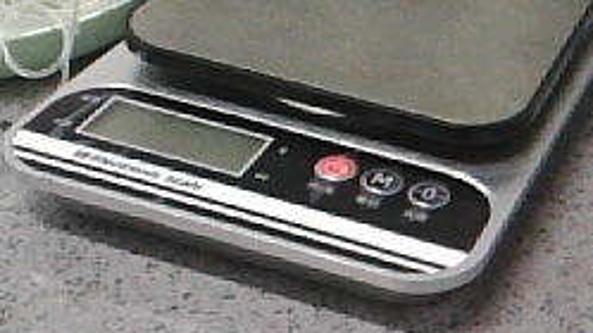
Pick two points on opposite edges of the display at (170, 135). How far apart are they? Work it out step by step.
True size ≈ 5.5 cm
Endpoints: (91, 114), (259, 159)
Size in the image = √((259 − 91)² + (159 − 114)²) = 174 px
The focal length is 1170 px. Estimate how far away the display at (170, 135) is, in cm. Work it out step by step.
Distance from the camera = focal length × true size ÷ size in the image = 1170 × 5.5 ÷ 174 = 37.0 cm
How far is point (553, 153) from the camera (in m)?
0.401
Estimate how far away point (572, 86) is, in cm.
39.6
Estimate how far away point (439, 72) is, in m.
0.366
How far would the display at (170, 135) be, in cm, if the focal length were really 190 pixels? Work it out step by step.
Distance from the camera = focal length × true size ÷ size in the image = 190 × 5.5 ÷ 174 = 6.0 cm
